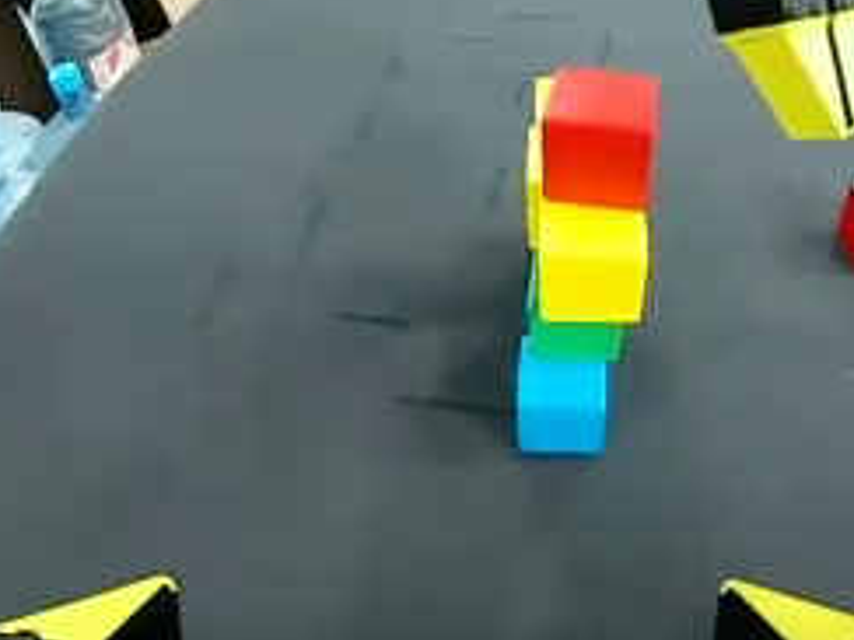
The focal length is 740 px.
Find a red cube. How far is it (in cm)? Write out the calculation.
Position in the image: (600, 124)
Edges: (543, 134), (651, 142)
Size in pixels = sqrt((651 - 543)**2 + (142 - 134)**2) = 108 px
True size ~ 3.0 cm
Distance from the camera = focal length * true size / size in pixels = 740 * 3.0 / 108 = 20.6 cm
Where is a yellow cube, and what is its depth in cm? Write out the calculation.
Position in the image: (593, 253)
Edges: (593, 208), (593, 320)
Size in pixels = 320 - 208 = 112 px
True size ~ 3.3 cm
Distance from the camera = focal length * true size / size in pixels = 740 * 3.3 / 112 = 21.8 cm
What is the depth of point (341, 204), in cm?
36.3
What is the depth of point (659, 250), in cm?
31.7
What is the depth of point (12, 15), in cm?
155.8
